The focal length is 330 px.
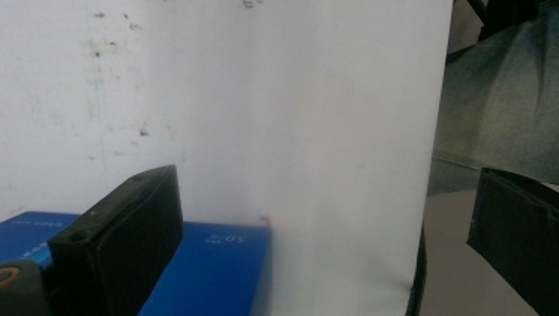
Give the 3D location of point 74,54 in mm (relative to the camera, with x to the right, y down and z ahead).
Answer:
(-176, -89, 285)

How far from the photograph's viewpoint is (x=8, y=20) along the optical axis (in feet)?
0.930

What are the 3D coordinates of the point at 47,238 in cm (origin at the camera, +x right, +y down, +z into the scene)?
(-19.1, 6.7, 27.3)

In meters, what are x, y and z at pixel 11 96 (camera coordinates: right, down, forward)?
(-0.240, -0.055, 0.300)

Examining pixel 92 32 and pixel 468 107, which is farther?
pixel 468 107

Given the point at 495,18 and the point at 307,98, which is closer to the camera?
the point at 307,98

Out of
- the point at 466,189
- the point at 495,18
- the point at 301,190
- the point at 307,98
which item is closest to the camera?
the point at 307,98

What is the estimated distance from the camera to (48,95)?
29.6 centimetres

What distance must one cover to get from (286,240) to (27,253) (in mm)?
205

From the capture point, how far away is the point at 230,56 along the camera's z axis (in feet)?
0.898

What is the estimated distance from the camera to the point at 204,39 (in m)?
0.272

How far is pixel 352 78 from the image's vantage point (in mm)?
269

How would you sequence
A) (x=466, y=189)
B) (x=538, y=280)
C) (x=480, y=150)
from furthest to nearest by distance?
(x=466, y=189) > (x=480, y=150) > (x=538, y=280)

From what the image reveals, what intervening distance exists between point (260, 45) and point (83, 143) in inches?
7.30

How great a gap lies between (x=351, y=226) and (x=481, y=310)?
3.390 ft

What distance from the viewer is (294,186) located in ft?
0.971

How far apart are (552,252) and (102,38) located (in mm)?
321

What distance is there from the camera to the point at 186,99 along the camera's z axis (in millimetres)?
286

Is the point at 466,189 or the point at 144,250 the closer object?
the point at 144,250

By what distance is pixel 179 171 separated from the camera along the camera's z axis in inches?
11.92

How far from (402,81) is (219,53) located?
0.506ft

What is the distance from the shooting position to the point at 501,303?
1013mm

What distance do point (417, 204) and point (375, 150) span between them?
0.065m
